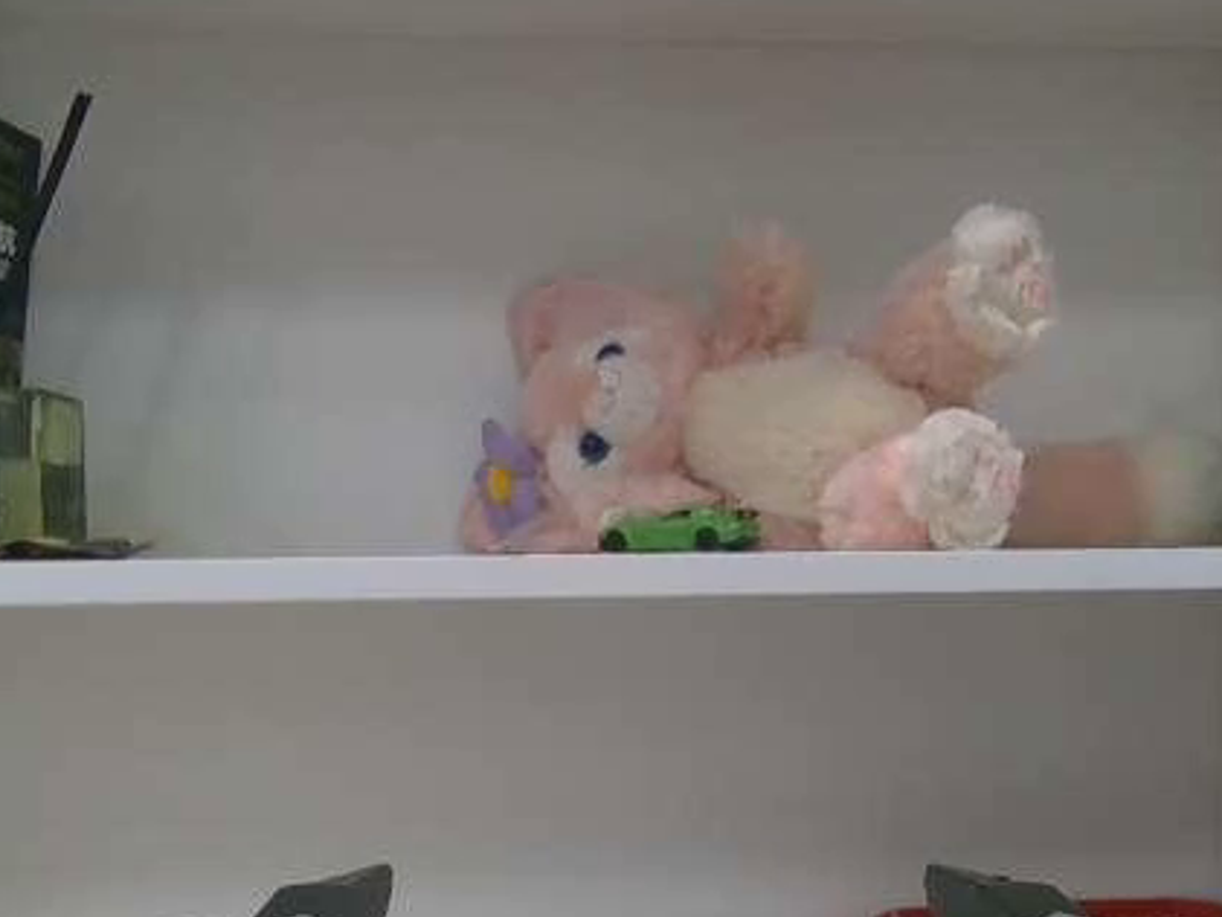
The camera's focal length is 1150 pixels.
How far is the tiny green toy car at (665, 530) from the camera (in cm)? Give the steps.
Actual span ≈ 7.7 cm
Edge pixels: (604, 533), (758, 526)
Apparent span = √((758 − 604)² + (533 − 526)²) = 154 px
Distance from the camera = focal length × actual span / apparent span = 1150 × 7.7 / 154 = 57.5 cm
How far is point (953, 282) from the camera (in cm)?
54.1
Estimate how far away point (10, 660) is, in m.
0.705
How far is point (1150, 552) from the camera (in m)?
0.502
